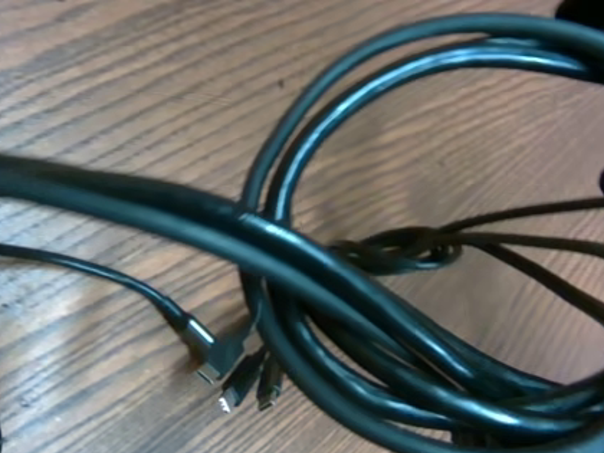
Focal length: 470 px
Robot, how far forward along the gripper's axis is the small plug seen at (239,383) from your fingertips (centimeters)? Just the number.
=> 10.5
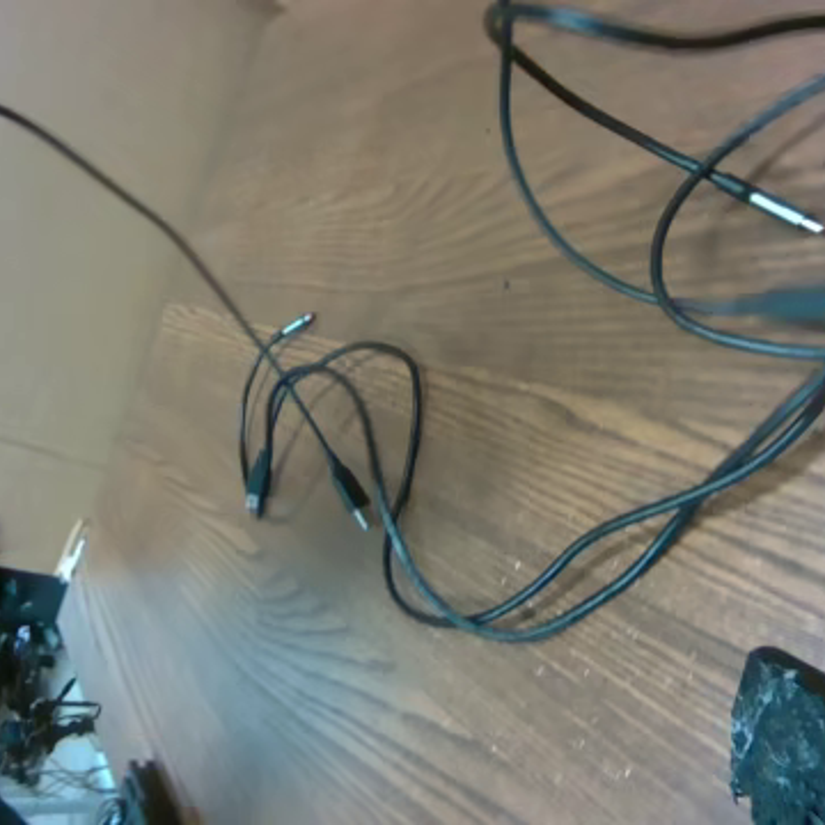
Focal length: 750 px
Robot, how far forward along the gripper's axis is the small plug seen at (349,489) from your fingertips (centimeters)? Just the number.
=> 34.1
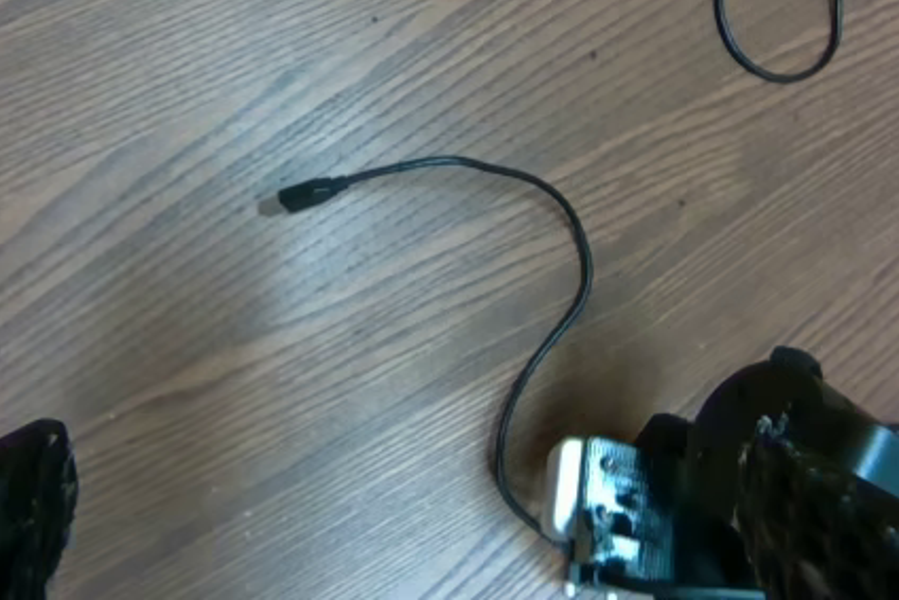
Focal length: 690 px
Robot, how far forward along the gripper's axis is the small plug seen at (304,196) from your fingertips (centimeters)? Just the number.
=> 27.9
